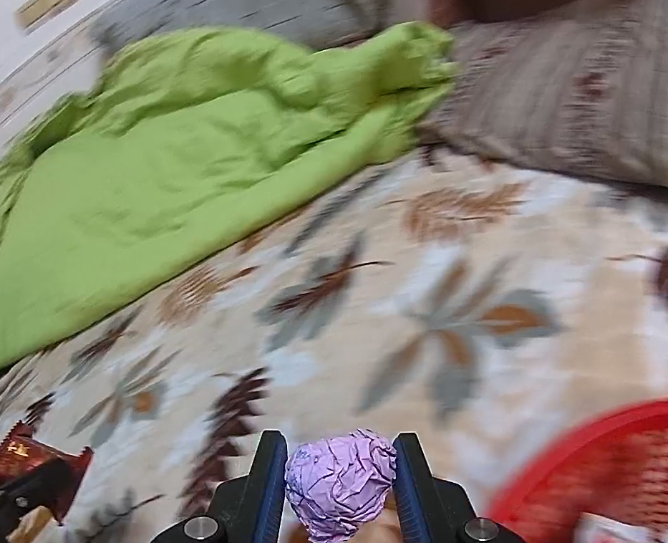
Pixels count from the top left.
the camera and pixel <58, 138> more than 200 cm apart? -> No.
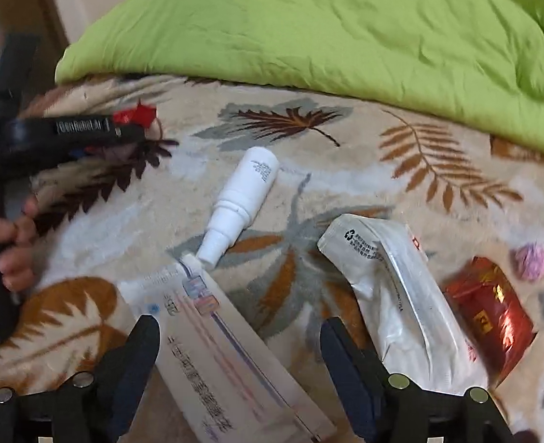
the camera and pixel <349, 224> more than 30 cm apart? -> No.
